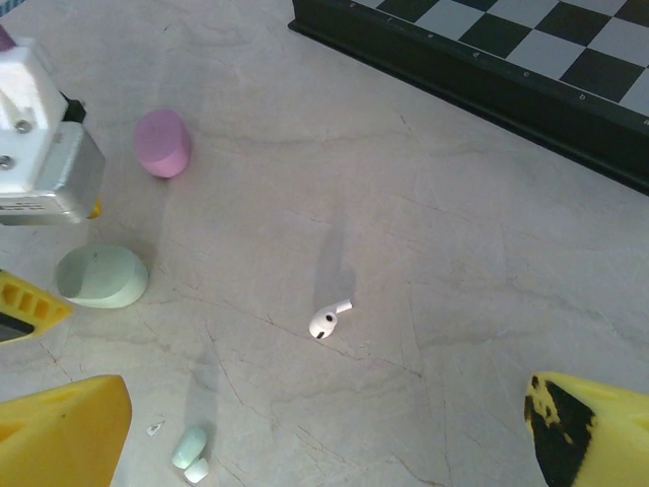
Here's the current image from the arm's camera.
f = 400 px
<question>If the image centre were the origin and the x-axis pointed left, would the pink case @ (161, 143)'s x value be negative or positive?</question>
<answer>positive</answer>
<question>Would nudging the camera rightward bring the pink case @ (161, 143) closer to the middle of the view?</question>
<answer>no</answer>
